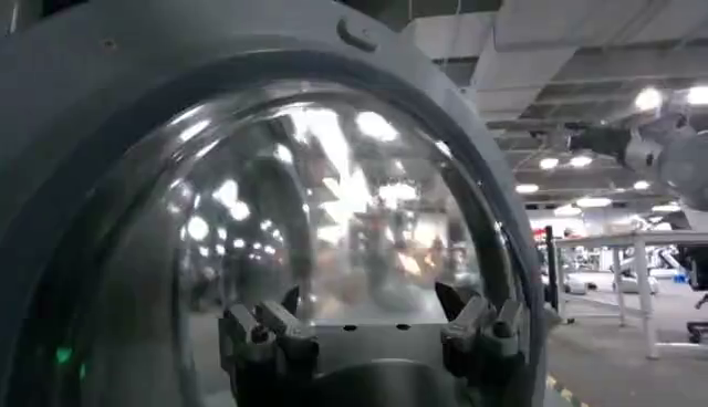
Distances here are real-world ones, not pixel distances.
**How far is the spot at pixel 470,35 from the spot at pixel 509,34? Roughly is fine.**
Approximately 2 feet.

**Find the distance between the spot at pixel 470,35 and the camera. Roughly is fine.**
Approximately 18 feet.

**Along the viewing direction, how far away is the spot at pixel 509,34? Roughly is fine.**
Approximately 16 feet.

**From where this photo was taken, how far away is the spot at pixel 439,29? Roughly is fine.**
Approximately 17 feet.

